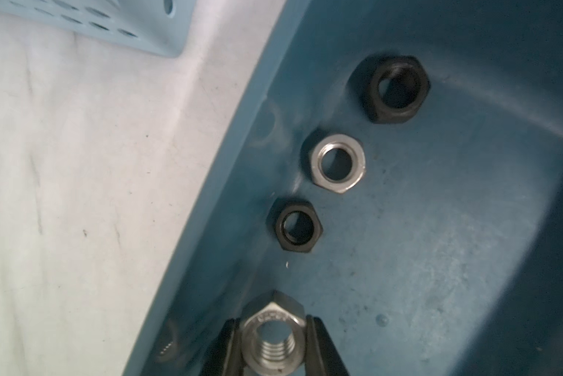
> If this photo is mirrored horizontally, which side of the silver nut at pixel (x=274, y=360) will the black nut at pixel (x=392, y=107) be on, right or left?
(A) left (B) right
(A) left
> In a pixel editor, which arrow, left or right, would you hold to drag a marker placed on the black nut at pixel (x=392, y=107) over to the silver nut at pixel (x=274, y=360)?
(A) right (B) left
(B) left
